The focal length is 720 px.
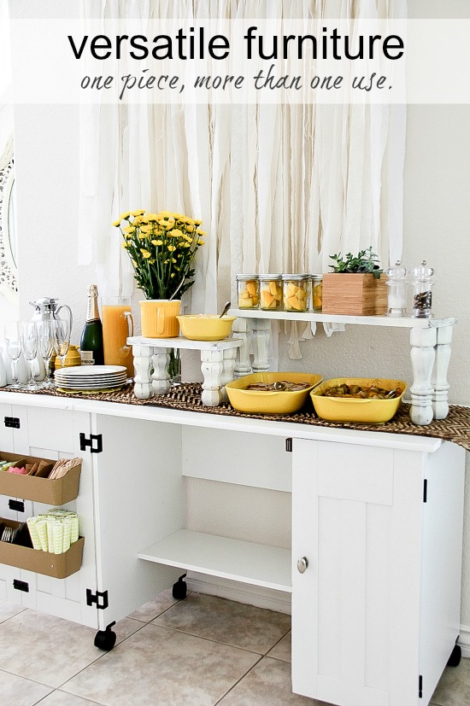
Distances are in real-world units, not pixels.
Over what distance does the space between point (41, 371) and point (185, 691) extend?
123 cm

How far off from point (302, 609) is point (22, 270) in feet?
6.44

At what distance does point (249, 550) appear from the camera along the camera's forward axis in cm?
260

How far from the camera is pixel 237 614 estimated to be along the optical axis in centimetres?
271

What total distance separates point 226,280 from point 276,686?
136cm

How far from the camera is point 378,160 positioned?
7.48 ft

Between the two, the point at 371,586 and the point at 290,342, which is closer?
the point at 371,586

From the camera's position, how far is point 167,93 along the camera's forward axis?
2.67 metres

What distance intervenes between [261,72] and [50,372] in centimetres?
137

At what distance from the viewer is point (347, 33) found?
231 cm

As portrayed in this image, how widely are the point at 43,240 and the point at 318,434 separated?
5.68 ft

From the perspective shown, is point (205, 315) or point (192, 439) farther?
point (192, 439)

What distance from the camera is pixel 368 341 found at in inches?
95.4

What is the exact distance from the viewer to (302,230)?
2.43m

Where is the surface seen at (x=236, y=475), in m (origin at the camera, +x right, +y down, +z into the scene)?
(0.00, 0.46, 2.70)

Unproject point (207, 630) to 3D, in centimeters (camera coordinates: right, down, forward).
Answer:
(-10, 100, 259)

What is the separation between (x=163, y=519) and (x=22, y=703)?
2.63ft

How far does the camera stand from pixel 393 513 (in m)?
1.89

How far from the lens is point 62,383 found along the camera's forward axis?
2.54m

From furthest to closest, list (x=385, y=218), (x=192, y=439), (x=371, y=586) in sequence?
(x=192, y=439)
(x=385, y=218)
(x=371, y=586)

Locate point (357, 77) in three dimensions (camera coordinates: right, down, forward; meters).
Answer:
(0.39, -0.88, 2.30)

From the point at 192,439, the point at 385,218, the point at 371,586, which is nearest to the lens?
the point at 371,586

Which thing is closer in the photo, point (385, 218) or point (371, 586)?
point (371, 586)
